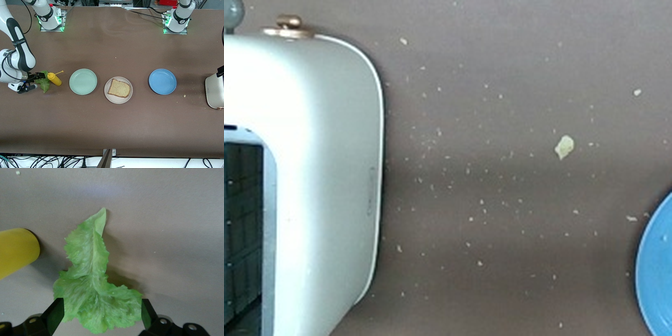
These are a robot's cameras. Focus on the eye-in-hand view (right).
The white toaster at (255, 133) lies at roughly 39.1 centimetres from the camera.
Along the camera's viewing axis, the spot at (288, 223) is 39.6 centimetres out.
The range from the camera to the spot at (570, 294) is 54.8 centimetres.
